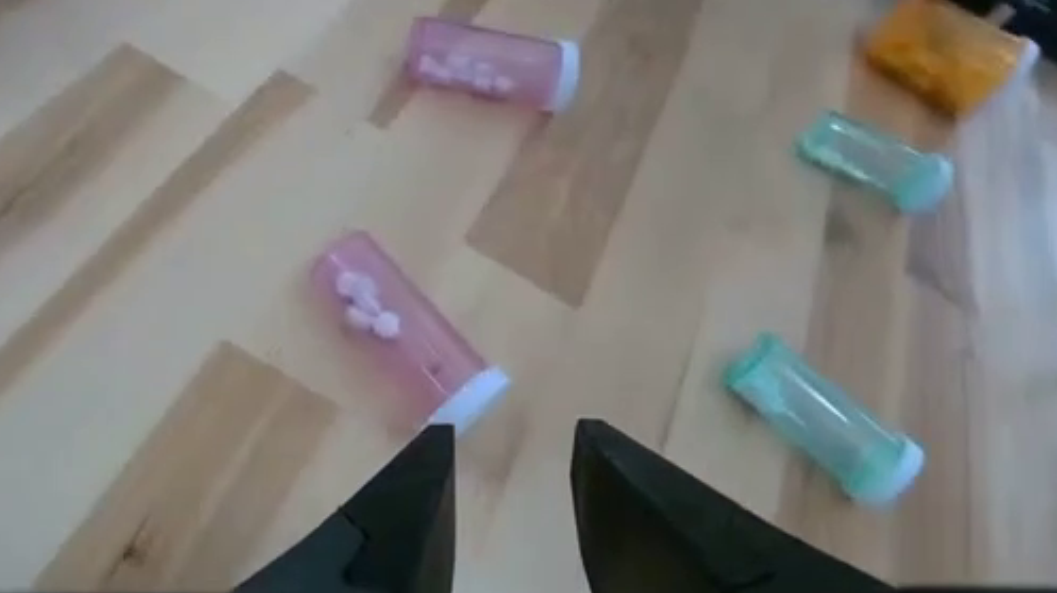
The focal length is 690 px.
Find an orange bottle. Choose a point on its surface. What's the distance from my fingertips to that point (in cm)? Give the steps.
Where the fingertips would meet: pixel (514, 454), depth ≈ 10.9 cm
Orange bottle: pixel (949, 56), depth ≈ 36.0 cm
Ahead = object depth - fingertip depth = 36.0 - 10.9 = 25.1 cm
Right of the fingertips ≈ 25.5 cm
Down from the fingertips ≈ -16.7 cm
Straight-line distance = sqrt(ahead^2 + right^2 + down^2) = sqrt(25.1^2 + 25.5^2 + (-16.7)^2) = 39.5 cm
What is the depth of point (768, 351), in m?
0.231
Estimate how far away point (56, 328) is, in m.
0.177
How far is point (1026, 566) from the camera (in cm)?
24.5
